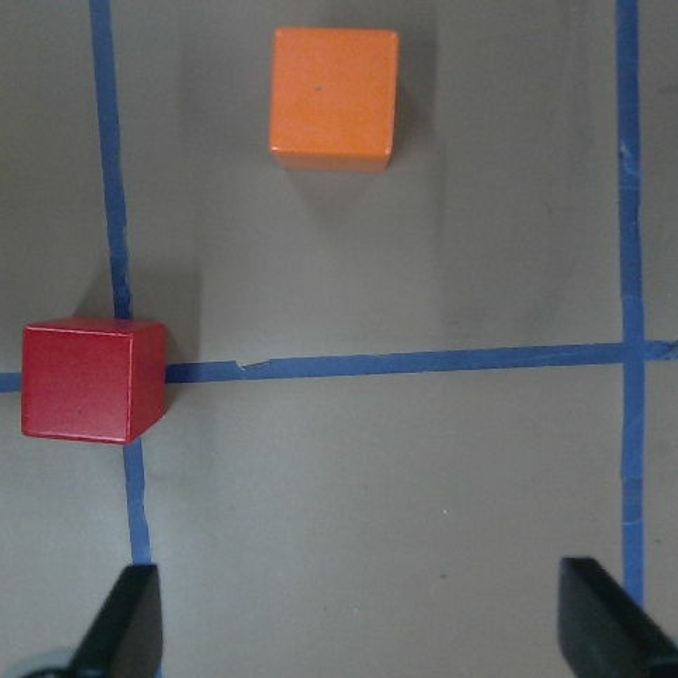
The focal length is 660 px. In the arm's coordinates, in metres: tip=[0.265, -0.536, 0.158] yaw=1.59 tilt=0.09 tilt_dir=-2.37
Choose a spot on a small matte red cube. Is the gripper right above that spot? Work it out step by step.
Small matte red cube: pixel (92, 370)
Where the gripper would land: (353, 441)
Gap right in the image ≈ -0.109 m
Gap up in the image ≈ 0.042 m
Image right, in the arm's axes = (cos(yaw), sin(yaw)) = (cos(1.59), sin(1.59)) = (-0.019, 1.000)
Image up, in the arm's axes = (-sin(yaw), cos(yaw)) = (-1.000, -0.019)
Move = gap right * image right + gap up * image up = -0.109 * (-0.019, 1.000) + 0.042 * (-1.000, -0.019) = (-0.040, -0.110) m
New position = tip + move = (0.265, -0.536) + (-0.040, -0.110) = (0.225, -0.646) m
Distance to move = sqrt((-0.040)^2 + (-0.110)^2) = 0.117 m
Lined up (within 0.02 m)? 0.117 >= 0.02, so no
